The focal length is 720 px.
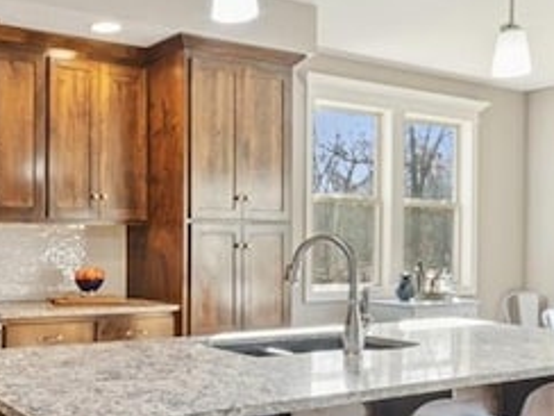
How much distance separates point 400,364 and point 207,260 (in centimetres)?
215

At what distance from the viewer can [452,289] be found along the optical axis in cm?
659

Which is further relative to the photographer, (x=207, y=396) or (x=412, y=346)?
(x=412, y=346)

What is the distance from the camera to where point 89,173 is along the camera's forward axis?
4093 mm

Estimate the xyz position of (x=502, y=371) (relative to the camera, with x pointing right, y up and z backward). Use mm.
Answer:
(609, -461, -2180)

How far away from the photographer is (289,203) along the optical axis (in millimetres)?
4613

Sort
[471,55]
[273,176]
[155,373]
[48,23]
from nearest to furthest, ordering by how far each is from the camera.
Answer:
[155,373] < [48,23] < [273,176] < [471,55]

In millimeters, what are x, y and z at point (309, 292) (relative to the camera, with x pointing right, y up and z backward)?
(213, -628, -5507)

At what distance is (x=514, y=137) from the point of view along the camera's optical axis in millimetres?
7218

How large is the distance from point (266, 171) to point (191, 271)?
2.65ft

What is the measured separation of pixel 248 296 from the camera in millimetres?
4396

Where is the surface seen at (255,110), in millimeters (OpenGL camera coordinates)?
(-152, 581, -4429)

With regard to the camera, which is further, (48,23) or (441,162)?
(441,162)

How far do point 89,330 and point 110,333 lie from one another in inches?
5.3

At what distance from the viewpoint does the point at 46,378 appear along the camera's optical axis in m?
1.76

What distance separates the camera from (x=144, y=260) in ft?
14.5

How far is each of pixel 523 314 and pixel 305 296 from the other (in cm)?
218

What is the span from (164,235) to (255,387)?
254 centimetres

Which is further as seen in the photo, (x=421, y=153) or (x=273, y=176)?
(x=421, y=153)

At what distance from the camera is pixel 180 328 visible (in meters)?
4.10

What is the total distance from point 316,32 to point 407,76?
1.73 metres

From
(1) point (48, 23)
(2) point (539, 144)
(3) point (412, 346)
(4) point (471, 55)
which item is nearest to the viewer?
(3) point (412, 346)

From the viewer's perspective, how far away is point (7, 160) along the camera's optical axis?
148 inches
